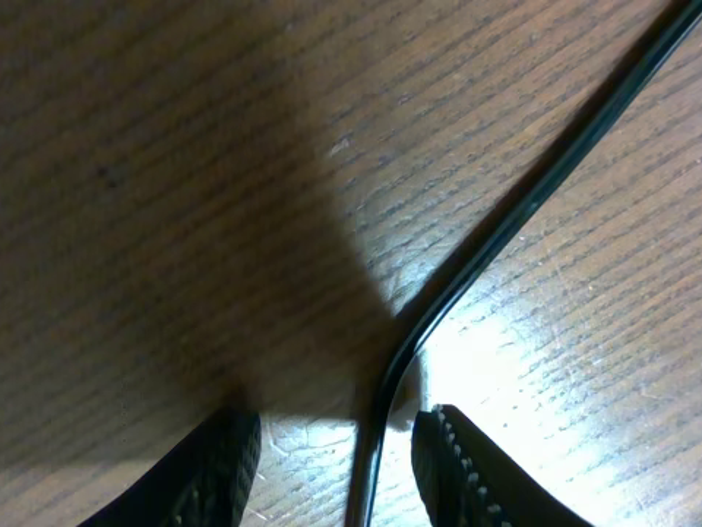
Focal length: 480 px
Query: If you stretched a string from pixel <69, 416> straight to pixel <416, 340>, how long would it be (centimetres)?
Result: Best guess: 6.8 cm.
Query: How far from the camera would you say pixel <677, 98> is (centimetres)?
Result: That's 9.2 cm.
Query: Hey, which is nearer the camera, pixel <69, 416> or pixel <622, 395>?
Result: pixel <69, 416>
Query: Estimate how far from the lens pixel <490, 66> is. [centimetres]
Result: The camera is 8.3 cm from pixel <490, 66>.
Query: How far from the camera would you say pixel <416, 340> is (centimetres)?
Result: Estimated at 9.6 cm.
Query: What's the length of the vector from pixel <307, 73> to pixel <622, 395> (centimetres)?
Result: It comes to 10.1 cm.
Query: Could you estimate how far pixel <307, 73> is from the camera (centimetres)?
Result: Around 7.7 cm.
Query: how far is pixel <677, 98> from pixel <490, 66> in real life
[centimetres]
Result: The distance is about 3.9 cm.
